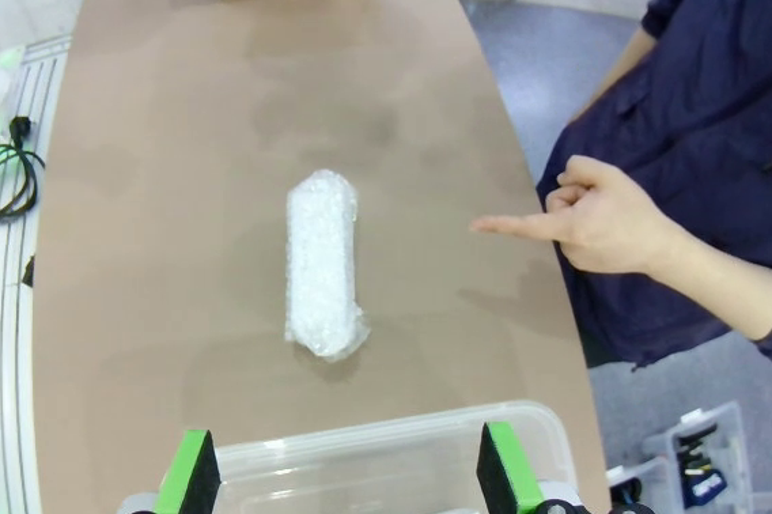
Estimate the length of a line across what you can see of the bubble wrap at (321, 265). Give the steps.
True span ≈ 5.9 cm
Opposite edges: (287, 265), (354, 265)
Span in pixels = 354 - 287 = 67 px
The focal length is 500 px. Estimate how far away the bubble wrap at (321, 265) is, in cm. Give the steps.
Depth = focal length · true span / span in pixels = 500 · 5.9 / 67 = 44.0 cm
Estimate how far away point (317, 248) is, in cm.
43.4
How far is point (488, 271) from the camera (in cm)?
52.0
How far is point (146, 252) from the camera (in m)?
0.510
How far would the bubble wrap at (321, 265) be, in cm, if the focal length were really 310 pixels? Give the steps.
Depth = focal length · true span / span in pixels = 310 · 5.9 / 67 = 27.3 cm
